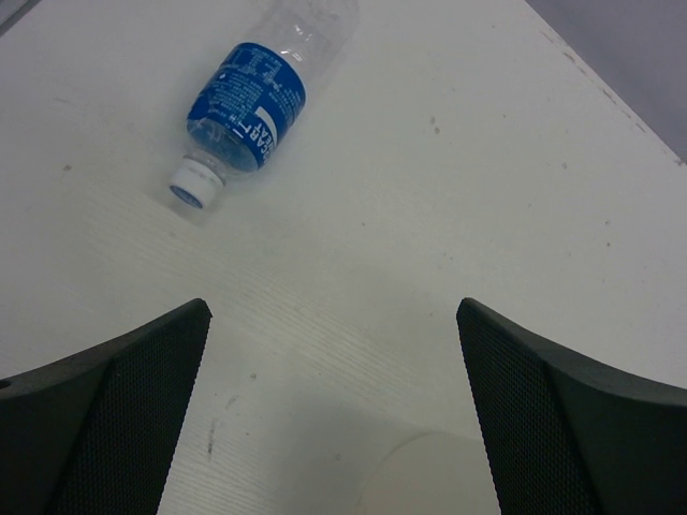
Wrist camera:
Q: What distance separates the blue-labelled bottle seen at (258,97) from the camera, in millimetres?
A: 274 mm.
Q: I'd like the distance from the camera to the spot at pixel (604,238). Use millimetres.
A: 491 mm.
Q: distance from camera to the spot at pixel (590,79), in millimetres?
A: 530 mm.
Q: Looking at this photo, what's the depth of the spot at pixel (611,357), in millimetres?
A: 464 mm.
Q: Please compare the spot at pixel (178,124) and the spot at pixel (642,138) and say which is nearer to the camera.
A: The spot at pixel (178,124).
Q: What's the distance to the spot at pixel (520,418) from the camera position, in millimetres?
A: 85 mm.
